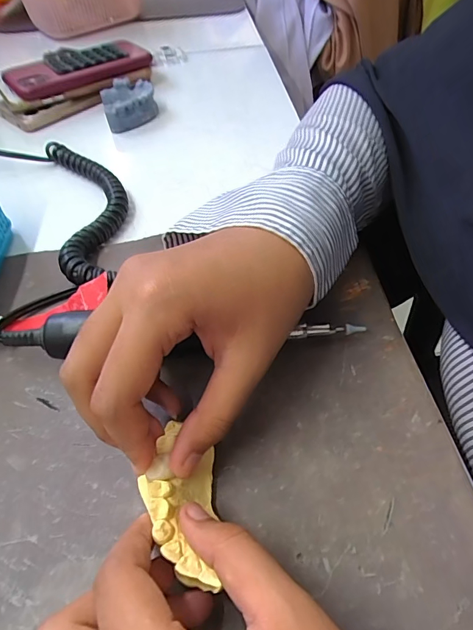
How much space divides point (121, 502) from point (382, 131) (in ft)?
0.862

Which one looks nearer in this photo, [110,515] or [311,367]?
[110,515]

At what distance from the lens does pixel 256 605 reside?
126mm

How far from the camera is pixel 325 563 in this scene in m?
0.169

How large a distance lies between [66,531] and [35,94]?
1.354 ft

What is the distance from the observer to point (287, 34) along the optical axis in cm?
72.3

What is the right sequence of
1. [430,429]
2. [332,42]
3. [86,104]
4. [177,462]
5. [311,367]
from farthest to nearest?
[332,42], [86,104], [311,367], [430,429], [177,462]

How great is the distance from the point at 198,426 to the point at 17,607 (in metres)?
0.101

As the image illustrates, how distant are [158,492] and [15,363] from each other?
0.129m

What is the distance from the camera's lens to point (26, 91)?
406 mm

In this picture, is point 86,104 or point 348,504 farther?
point 86,104

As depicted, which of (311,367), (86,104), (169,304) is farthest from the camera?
(86,104)

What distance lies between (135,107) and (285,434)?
35.5 centimetres

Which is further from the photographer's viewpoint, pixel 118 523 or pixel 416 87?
pixel 416 87

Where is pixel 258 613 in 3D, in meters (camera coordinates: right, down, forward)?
(0.007, 0.091, 0.124)

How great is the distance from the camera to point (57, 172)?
368 millimetres

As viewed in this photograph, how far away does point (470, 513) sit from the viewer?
7.01 inches

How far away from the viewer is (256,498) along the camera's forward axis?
0.186 m

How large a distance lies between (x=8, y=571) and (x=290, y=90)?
32.18 inches

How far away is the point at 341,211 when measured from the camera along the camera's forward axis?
203 mm

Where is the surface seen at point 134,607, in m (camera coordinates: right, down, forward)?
(-0.029, 0.082, 0.115)

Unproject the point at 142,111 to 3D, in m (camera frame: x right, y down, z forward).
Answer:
(-0.094, -0.204, 0.411)

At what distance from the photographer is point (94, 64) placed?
1.427 feet
